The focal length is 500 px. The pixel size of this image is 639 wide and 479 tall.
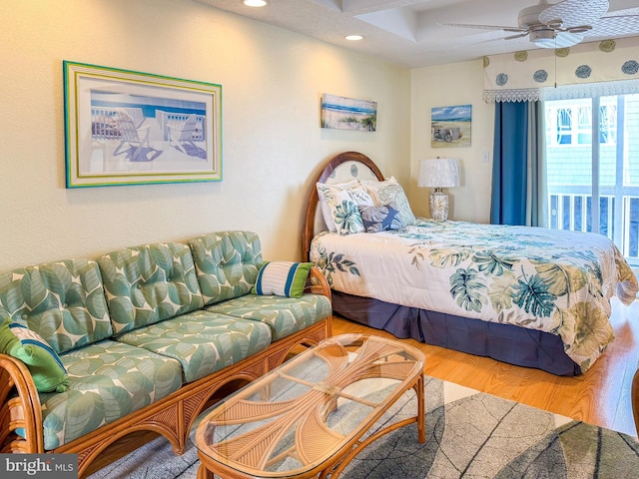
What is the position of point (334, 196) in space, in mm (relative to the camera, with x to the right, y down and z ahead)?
(127, -357, 4117)

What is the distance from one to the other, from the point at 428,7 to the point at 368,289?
7.90 feet

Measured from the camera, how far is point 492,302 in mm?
3201

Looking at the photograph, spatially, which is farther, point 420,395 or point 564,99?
point 564,99

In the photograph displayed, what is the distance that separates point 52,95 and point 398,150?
3695mm

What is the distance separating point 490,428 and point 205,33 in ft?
9.38

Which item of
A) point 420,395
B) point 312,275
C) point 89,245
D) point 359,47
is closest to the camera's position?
point 420,395

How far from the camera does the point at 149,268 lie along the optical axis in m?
2.75

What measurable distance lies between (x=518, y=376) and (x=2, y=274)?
9.27ft

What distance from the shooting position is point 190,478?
2.05m

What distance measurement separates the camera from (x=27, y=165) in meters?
2.42

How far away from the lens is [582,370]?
297 cm

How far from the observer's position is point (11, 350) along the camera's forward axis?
179cm

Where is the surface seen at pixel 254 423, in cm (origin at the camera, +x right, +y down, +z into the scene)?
(-23, 66, 179)

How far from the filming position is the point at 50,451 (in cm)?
175

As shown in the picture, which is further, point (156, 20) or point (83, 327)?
point (156, 20)

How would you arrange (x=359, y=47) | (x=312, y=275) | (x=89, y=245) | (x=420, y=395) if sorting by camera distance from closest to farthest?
(x=420, y=395) < (x=89, y=245) < (x=312, y=275) < (x=359, y=47)

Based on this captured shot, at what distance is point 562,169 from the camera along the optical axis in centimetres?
500

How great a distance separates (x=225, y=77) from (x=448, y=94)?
2.84 meters

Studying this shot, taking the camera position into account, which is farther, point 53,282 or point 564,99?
point 564,99

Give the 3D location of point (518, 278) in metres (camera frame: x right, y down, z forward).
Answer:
(1.24, 0.24, 3.11)

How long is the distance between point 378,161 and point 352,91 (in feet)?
2.63

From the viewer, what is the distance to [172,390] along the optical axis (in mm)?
2152
